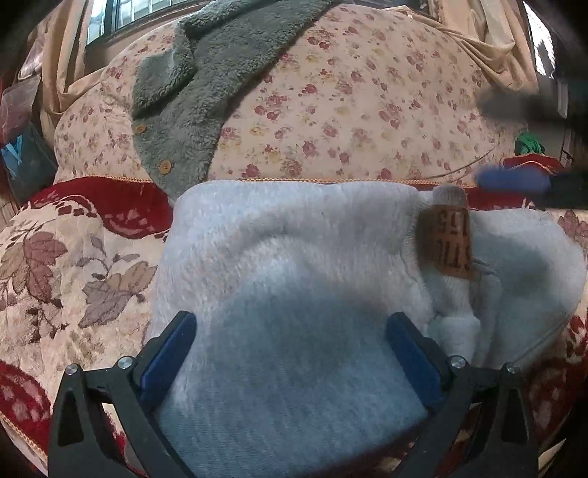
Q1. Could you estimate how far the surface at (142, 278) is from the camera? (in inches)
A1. 9.2

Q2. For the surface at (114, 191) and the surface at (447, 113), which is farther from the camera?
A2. surface at (447, 113)

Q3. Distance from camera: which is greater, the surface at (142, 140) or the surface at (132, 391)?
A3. surface at (142, 140)

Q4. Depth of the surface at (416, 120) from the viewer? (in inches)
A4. 15.7

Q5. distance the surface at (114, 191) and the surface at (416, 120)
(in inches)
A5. 26.4

